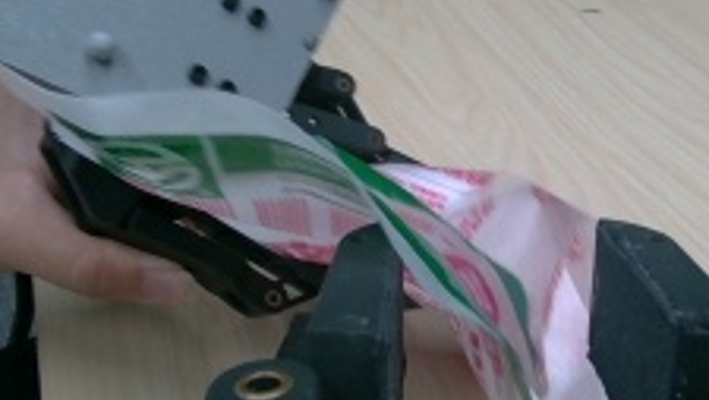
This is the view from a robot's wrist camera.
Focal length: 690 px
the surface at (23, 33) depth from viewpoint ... 0.144 m.
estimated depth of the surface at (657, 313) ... 0.075 m.
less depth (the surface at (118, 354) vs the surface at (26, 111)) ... The surface at (26, 111).
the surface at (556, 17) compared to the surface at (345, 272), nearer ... The surface at (345, 272).
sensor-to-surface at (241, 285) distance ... 0.222 m.
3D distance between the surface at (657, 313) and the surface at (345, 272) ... 0.038 m.
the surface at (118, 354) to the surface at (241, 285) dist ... 0.103 m.
